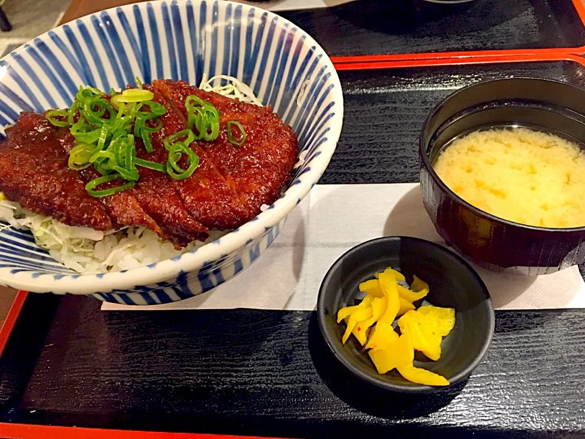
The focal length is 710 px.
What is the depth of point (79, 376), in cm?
38.5
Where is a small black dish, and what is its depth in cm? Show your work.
Position in the image: (442, 294)
Edges: (322, 283), (493, 330)
Size in the image = √((493 − 322)² + (330 − 283)²) = 177 px
True size ≈ 9.4 cm
Depth = focal length × true size / size in the image = 710 × 9.4 / 177 = 37.7 cm
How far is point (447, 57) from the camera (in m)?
0.514
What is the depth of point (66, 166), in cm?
38.2
